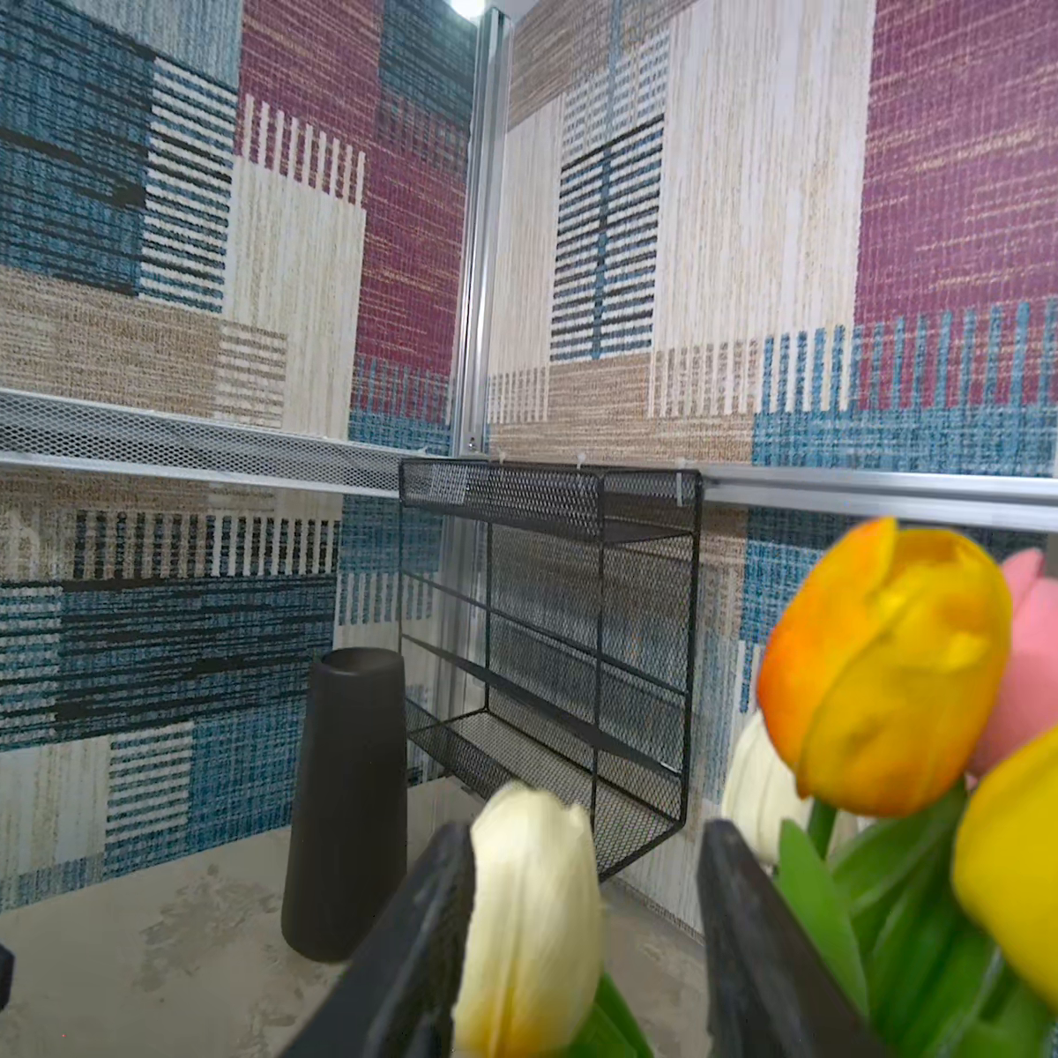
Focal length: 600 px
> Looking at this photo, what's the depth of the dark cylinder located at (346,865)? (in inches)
It's 18.2 in away.
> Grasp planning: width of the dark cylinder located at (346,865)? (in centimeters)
Around 8.5 cm across.
